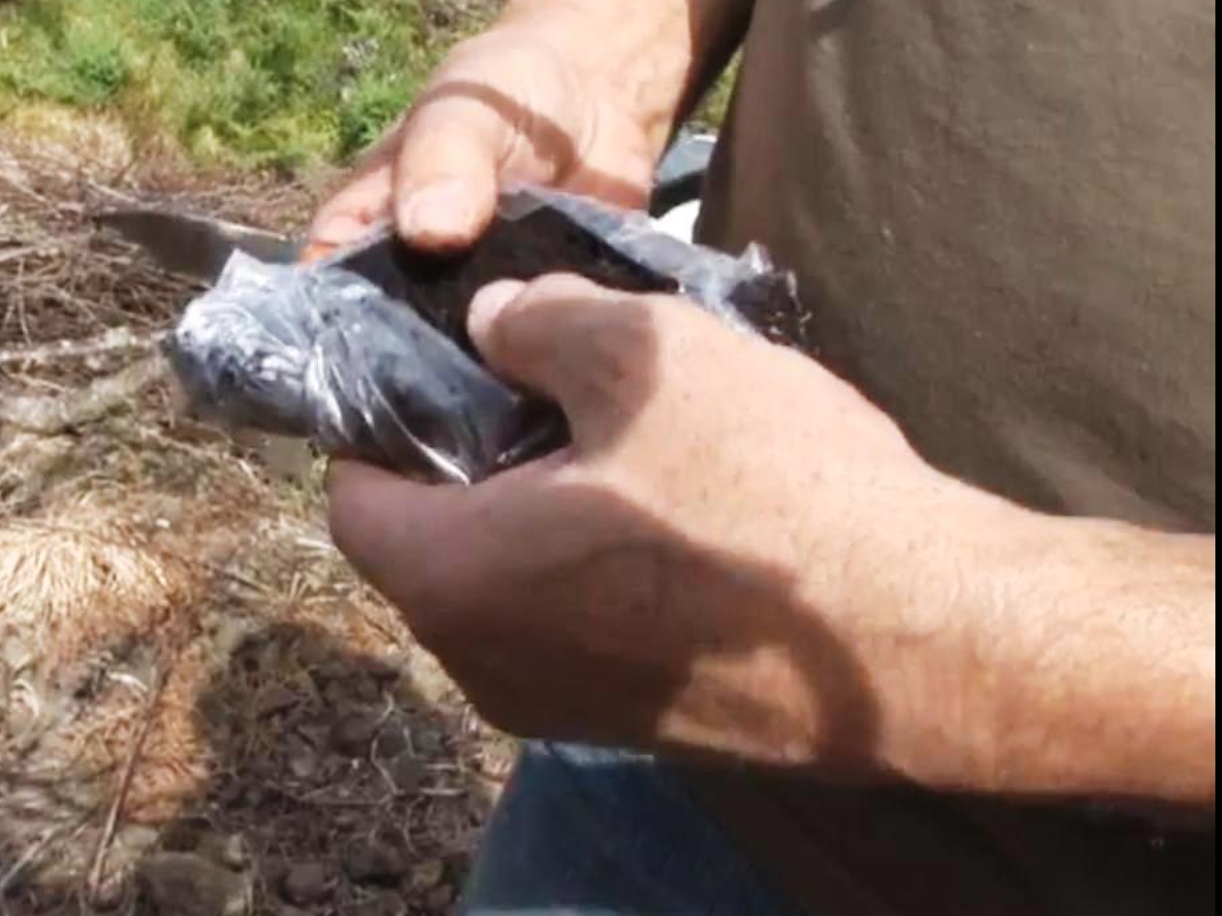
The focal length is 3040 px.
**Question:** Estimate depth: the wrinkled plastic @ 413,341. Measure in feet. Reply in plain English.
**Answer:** It's roughly 3.2 feet from the lens.

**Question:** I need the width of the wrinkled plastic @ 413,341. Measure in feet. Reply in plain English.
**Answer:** Something like 0.3 feet.

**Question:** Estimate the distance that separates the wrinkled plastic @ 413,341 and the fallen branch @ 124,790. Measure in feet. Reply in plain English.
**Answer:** roughly 3.2 feet

